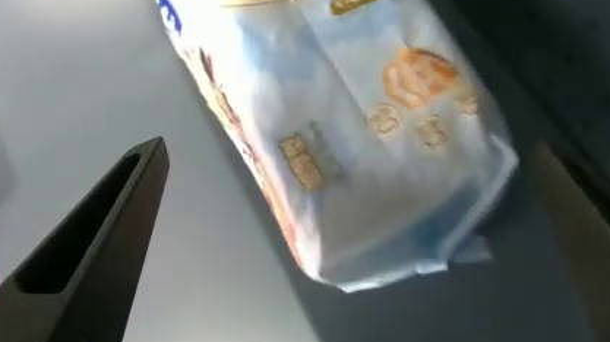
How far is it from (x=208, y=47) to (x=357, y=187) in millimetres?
71

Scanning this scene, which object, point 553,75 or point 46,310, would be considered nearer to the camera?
point 46,310

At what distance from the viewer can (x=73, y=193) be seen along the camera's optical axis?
265 millimetres

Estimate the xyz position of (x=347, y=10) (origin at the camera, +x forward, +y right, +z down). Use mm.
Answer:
(154, 14, -51)

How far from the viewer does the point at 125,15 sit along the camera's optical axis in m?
0.300

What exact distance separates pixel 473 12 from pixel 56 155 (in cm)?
24.5

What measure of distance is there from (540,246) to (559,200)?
12.7 centimetres

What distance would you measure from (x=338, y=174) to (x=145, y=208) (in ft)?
0.176

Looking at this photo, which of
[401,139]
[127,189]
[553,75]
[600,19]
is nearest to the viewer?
[127,189]

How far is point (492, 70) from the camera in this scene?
0.257 metres

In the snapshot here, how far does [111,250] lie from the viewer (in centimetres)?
9.3

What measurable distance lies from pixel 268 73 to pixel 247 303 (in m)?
0.128

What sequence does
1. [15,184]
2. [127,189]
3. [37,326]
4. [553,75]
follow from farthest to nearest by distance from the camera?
[15,184], [553,75], [127,189], [37,326]

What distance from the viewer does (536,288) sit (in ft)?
0.719

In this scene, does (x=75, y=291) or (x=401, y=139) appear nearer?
(x=75, y=291)

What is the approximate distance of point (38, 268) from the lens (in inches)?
3.28

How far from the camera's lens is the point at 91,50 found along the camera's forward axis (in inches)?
11.59

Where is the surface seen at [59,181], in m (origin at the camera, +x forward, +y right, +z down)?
(0.269, -0.136, 0.006)

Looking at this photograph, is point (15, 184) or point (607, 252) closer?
point (607, 252)

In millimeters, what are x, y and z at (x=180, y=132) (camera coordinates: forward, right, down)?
(268, -68, -21)

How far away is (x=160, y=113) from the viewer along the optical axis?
273 mm

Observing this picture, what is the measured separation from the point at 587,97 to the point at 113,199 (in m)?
0.201

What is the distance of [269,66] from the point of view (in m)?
0.150
